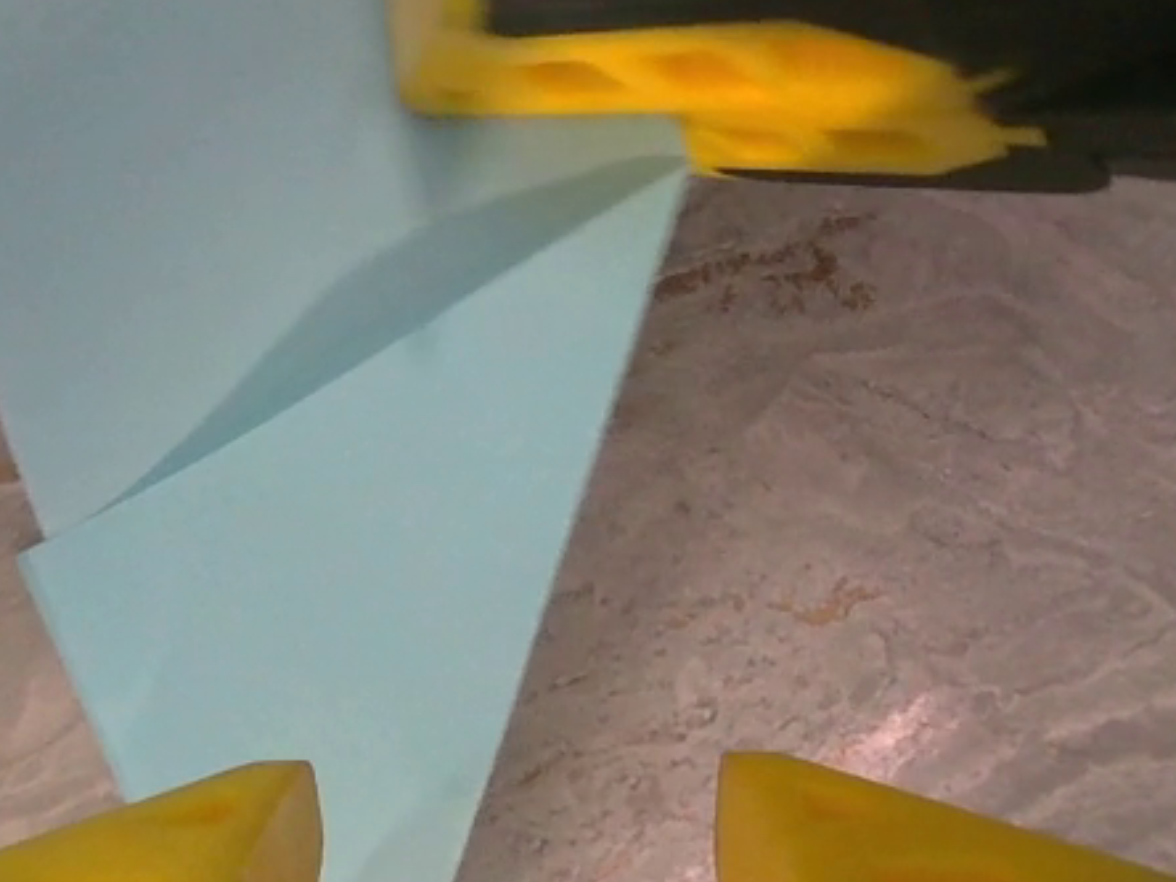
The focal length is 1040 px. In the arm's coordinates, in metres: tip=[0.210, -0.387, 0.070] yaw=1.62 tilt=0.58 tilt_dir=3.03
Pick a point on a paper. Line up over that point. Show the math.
Paper: at (300, 329)
Spot straight below the gripper: (474, 722)
Offset right in the picture ≈ -0.024 m
Offset up in the picture ≈ 0.050 m
Picture right, in the arm's axes = (cos(yaw), sin(yaw)) = (cos(1.62), sin(1.62)) = (-0.049, 0.999)
Picture up, in the arm's axes = (-sin(yaw), cos(yaw)) = (-0.999, -0.049)
Move = offset right × picture right + offset up × picture up = -0.024 × (-0.049, 0.999) + 0.050 × (-0.999, -0.049) = (-0.049, -0.026) m
Goal = tip + move = (0.210, -0.387) + (-0.049, -0.026) = (0.161, -0.413) m
Distance to move = √((-0.049)² + (-0.026)²) = 0.055 m
Lined up before the move (within 0.02 m)? 0.055 ≥ 0.02, so no
